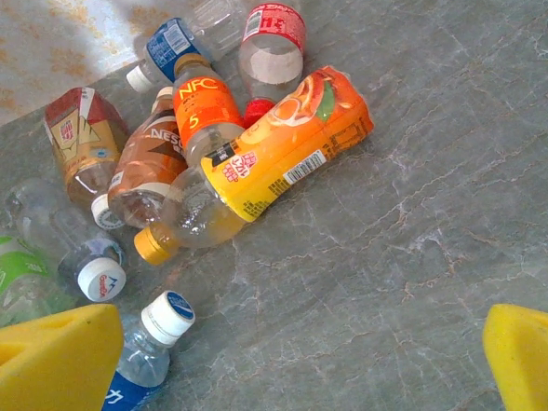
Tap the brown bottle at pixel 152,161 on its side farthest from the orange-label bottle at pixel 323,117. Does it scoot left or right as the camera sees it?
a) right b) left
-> a
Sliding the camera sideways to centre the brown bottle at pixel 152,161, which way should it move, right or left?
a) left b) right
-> a
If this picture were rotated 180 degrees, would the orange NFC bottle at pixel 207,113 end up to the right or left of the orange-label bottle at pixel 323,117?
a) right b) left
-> a
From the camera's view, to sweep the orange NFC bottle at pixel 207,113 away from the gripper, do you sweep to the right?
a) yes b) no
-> b
